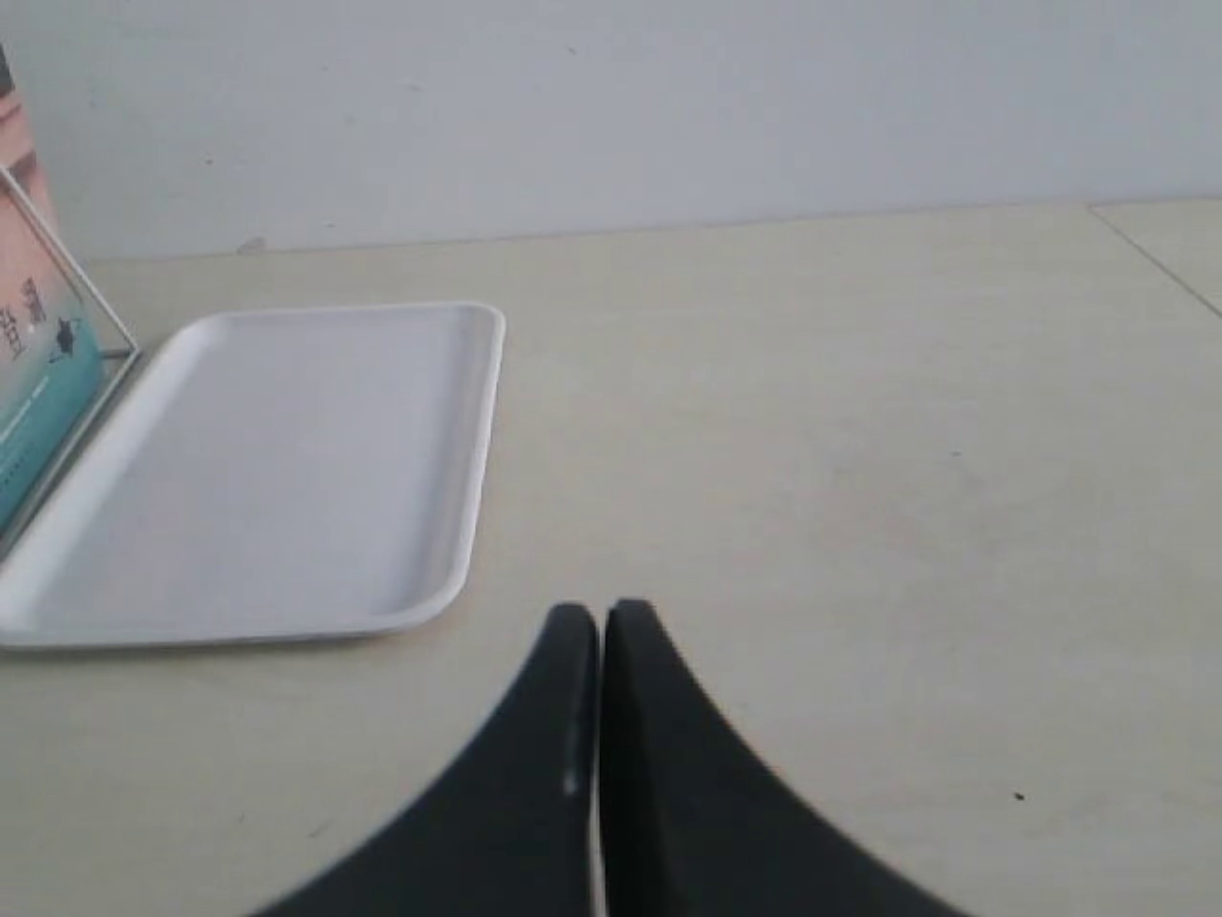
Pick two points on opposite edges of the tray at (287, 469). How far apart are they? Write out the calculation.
Physical size ~ 19.5 cm
Edge pixels: (60, 485), (486, 466)
Size in pixels = sqrt((486 - 60)**2 + (485 - 466)**2) = 426 px
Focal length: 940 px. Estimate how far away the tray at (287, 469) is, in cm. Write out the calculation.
Distance from the camera = focal length * physical size / size in pixels = 940 * 19.5 / 426 = 43.0 cm
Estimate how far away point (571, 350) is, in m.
0.535
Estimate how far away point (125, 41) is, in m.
0.587
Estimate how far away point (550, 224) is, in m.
0.669
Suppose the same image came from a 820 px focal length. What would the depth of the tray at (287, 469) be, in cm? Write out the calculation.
Distance from the camera = focal length * physical size / size in pixels = 820 * 19.5 / 426 = 37.5 cm
